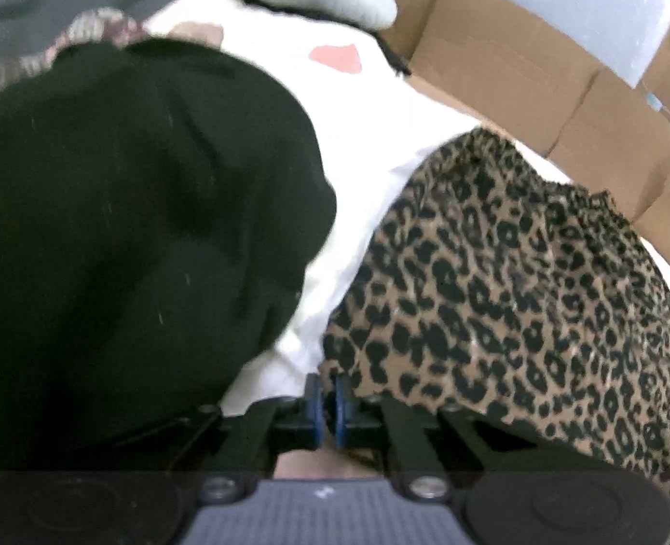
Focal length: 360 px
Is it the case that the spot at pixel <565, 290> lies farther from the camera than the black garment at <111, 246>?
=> yes
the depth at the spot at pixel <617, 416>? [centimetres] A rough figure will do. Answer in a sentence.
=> The distance from the camera to the spot at pixel <617, 416> is 20 centimetres.
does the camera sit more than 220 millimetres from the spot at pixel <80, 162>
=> no
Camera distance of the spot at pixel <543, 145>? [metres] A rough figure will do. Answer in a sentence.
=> The camera sees the spot at pixel <543, 145> at a depth of 0.50 metres.
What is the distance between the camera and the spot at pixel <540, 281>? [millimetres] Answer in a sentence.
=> The distance from the camera to the spot at pixel <540, 281> is 271 millimetres.
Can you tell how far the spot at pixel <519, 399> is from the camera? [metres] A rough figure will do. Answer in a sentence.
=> The z-distance from the camera to the spot at pixel <519, 399> is 0.19 metres.
